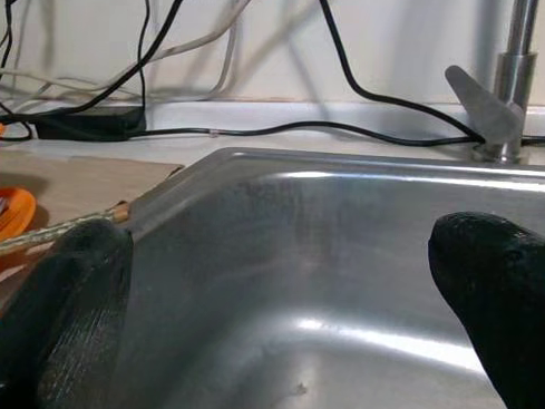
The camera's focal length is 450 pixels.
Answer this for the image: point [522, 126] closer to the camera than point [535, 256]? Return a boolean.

false

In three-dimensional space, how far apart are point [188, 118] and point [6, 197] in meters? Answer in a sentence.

My estimate is 0.263 metres.

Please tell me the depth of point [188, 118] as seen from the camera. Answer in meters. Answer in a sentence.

Point [188, 118] sits about 0.539 metres away.

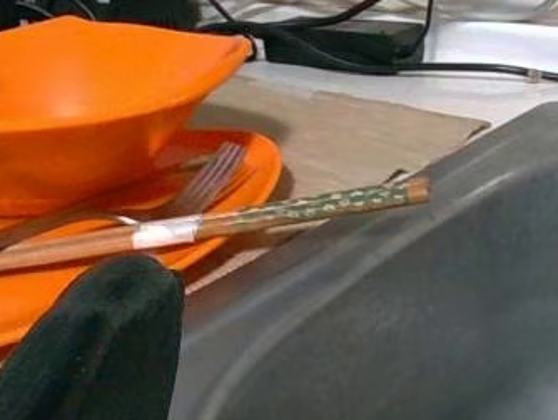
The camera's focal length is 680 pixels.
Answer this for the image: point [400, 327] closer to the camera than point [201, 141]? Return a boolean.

true

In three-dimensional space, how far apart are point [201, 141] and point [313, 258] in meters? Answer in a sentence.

My estimate is 0.118 metres.

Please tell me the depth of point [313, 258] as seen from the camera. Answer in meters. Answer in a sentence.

Point [313, 258] sits about 0.258 metres away.

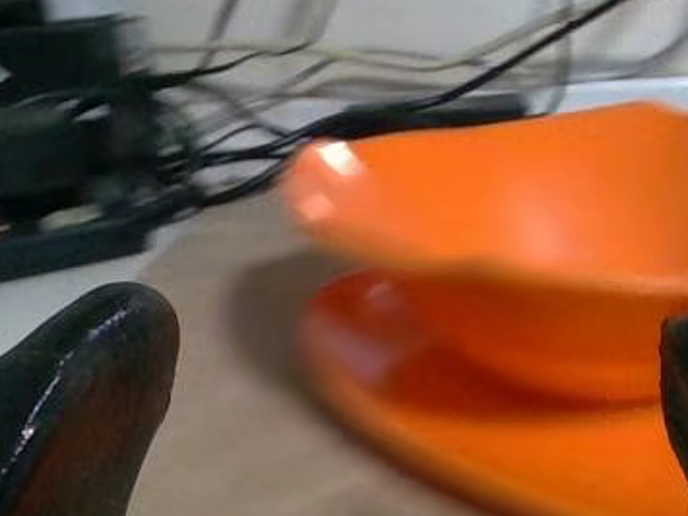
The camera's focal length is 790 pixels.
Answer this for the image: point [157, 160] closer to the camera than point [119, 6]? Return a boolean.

true

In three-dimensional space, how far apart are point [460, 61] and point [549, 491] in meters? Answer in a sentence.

My estimate is 0.448 metres.

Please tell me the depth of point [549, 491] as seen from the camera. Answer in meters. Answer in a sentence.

Point [549, 491] sits about 0.178 metres away.

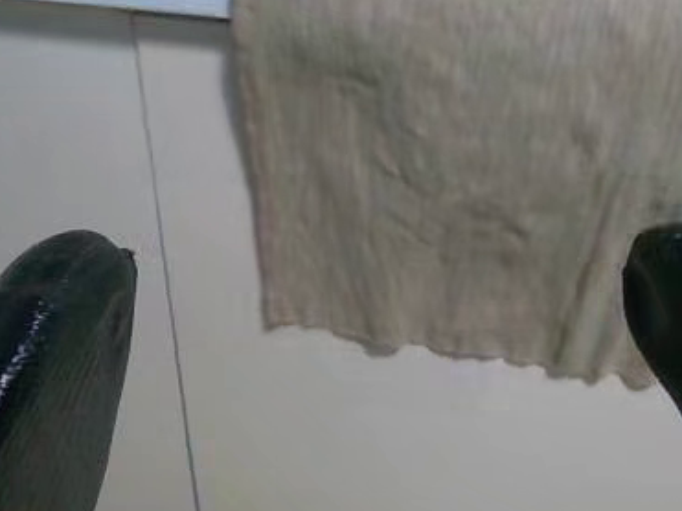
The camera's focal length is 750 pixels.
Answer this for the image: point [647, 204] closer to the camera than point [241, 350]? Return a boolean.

true

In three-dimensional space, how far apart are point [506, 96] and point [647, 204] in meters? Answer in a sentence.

My estimate is 0.093 metres.

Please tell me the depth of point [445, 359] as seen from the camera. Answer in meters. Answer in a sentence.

Point [445, 359] sits about 0.502 metres away.

